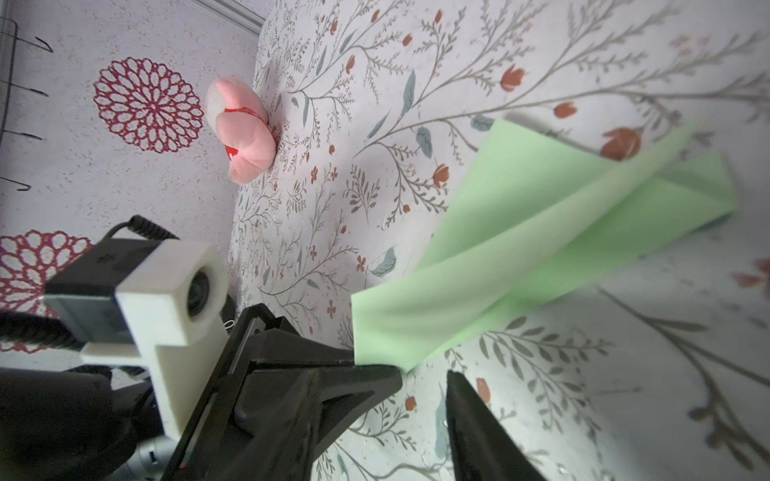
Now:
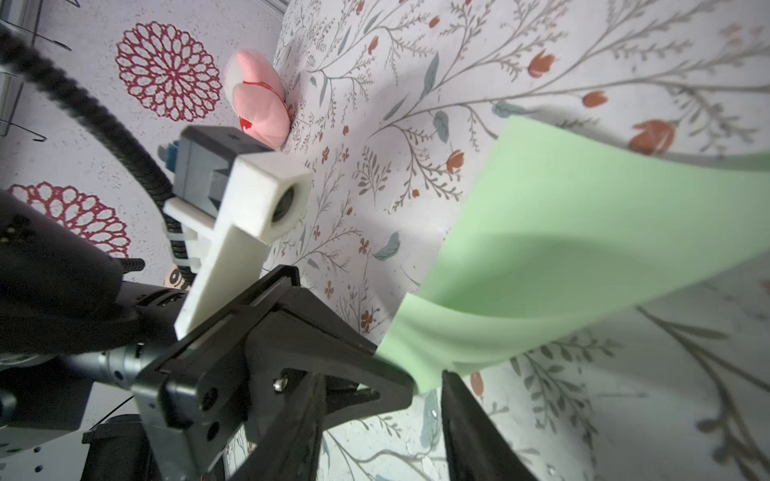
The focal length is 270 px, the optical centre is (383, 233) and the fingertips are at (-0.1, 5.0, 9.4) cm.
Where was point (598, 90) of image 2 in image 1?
[567, 101]
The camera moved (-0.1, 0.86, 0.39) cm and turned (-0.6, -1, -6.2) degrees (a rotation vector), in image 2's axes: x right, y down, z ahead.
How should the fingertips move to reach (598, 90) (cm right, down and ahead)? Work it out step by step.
In image 1: (567, 101)
Lens distortion: small
Without the rotation = (567, 101) rotated by (0.6, 1, 6.2) degrees = (589, 117)
Shift in y = 117 - 90 = 27 px
Pixels from centre = 117 - 233 = -116 px
Depth = (focal length * move down - pixels from centre * move ahead) / shift = (270 * 0.86 - (-116) * 0.39) / 27 = (232.2 - (-45.24)) / 27 = 277.44 / 27 = 10.3 cm
Right of the camera ≈ 8.3 cm
Down from the camera ≈ -5.1 cm
From the fingertips = (right, down, depth) - fingertips = (8.3, -5.1, 10.3) - (-0.1, 5.0, 9.4) = (8.4, -10.1, 0.9) cm
Is that point where the fingertips would close? no
